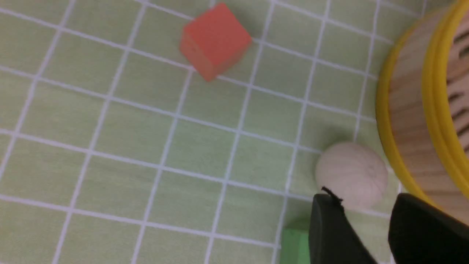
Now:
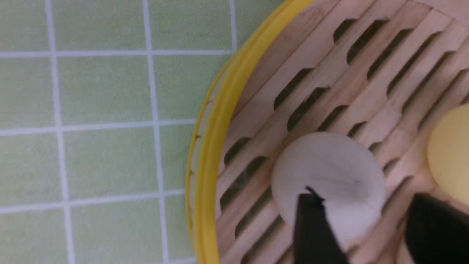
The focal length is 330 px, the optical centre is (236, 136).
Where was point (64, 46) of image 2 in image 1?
out of view
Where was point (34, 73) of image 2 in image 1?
out of view
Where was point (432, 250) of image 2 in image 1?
on the gripper
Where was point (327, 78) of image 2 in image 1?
out of view
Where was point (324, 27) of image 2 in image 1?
out of view
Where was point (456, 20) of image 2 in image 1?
out of view
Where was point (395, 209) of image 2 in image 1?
out of view
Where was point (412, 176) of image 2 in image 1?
out of view
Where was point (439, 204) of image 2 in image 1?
on the gripper
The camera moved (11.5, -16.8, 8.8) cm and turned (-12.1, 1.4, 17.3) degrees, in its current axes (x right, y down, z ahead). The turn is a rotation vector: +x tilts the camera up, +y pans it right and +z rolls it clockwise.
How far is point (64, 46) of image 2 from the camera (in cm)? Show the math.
In image 1: out of view, so can't triangulate
Depth ≈ 17.5 cm
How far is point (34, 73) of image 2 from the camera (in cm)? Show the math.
In image 1: out of view, so can't triangulate
Depth ≈ 17.2 cm
